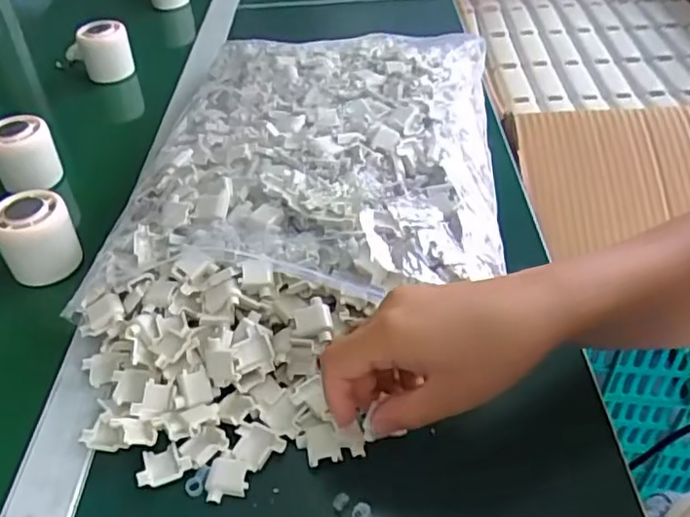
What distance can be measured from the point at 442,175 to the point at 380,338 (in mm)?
195

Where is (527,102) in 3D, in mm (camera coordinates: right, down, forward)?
(248, -213, 890)

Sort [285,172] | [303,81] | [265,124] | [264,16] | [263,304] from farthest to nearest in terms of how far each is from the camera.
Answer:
[264,16] > [303,81] > [265,124] > [285,172] > [263,304]

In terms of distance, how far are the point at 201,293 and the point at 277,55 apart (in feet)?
0.97

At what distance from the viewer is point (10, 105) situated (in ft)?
3.85

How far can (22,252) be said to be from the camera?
450 mm

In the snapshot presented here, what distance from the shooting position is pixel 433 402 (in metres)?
0.31

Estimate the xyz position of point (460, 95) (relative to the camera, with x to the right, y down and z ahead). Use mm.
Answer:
(101, -143, 569)

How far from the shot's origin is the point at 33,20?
57.12 inches

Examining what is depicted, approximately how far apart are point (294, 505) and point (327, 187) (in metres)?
0.21

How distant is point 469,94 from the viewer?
0.58 m

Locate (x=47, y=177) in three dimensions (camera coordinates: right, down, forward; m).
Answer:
(-0.276, -0.075, 0.567)

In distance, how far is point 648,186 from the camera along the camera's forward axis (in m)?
0.69

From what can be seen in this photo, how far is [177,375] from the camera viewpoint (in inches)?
14.79

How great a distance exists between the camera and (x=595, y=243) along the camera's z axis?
71.2 cm

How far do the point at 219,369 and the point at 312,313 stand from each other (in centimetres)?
6.6

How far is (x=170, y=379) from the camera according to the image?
1.232ft

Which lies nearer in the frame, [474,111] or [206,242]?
[206,242]

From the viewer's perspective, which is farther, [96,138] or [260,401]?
[96,138]

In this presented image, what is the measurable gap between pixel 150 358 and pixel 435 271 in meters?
0.19

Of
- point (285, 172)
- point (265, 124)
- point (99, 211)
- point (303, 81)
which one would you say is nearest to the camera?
point (285, 172)

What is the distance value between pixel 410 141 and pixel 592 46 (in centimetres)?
67.1
